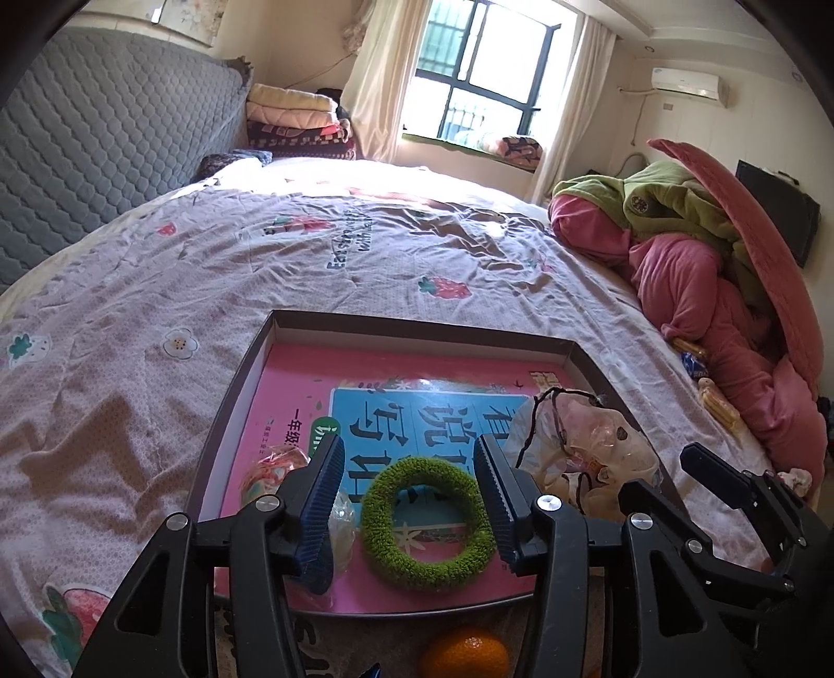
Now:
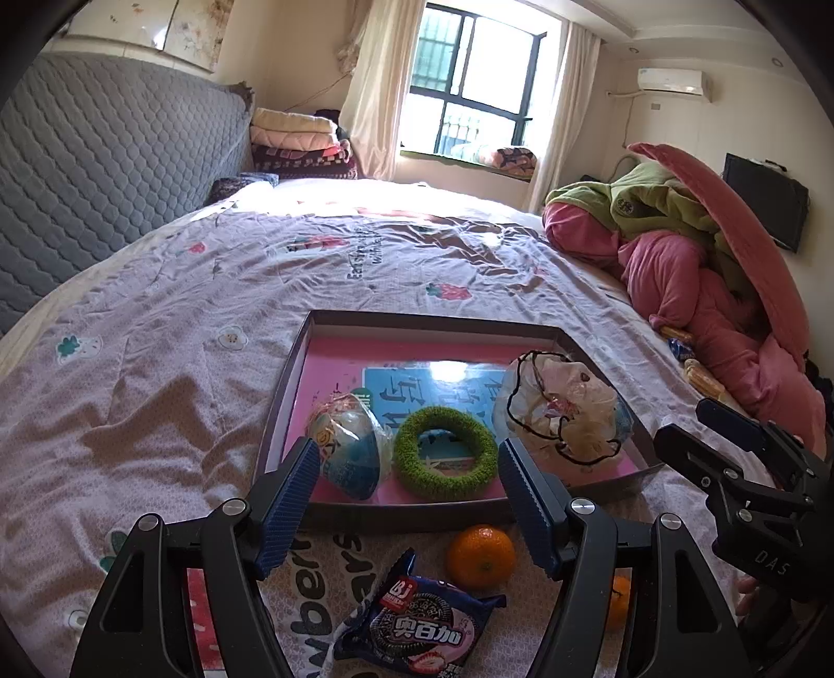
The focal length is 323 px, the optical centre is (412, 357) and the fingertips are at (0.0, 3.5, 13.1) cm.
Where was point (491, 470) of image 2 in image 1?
[487, 556]
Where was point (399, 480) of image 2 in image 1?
[365, 560]
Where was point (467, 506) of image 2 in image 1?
[453, 612]
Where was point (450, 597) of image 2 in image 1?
out of view
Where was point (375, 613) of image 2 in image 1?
out of view
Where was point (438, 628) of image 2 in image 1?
out of view
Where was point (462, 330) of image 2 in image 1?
[458, 340]
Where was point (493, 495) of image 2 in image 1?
[488, 595]
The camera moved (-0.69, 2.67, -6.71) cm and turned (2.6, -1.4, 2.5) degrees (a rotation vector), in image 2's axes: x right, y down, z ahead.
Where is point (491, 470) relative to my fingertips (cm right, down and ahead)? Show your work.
In image 1: (487, 556)
Lens distortion: too large to triangulate
Estimated depth ~ 19.2 cm
Right of the camera ~ 5.0 cm
Down from the camera ~ 7.2 cm
From the fingertips = (right, down, depth) - fingertips = (5.0, 7.2, 19.2) - (0.0, 3.5, 13.1) = (5.0, 3.7, 6.1) cm
Between the fingers? no
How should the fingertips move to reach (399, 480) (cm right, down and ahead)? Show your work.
In image 1: (365, 560)
Lens distortion: too large to triangulate
Estimated depth ~ 19.9 cm
Right of the camera ~ -0.8 cm
Down from the camera ~ 7.9 cm
From the fingertips = (right, down, depth) - fingertips = (-0.8, 7.9, 19.9) - (0.0, 3.5, 13.1) = (-0.8, 4.4, 6.8) cm
Between the fingers? no
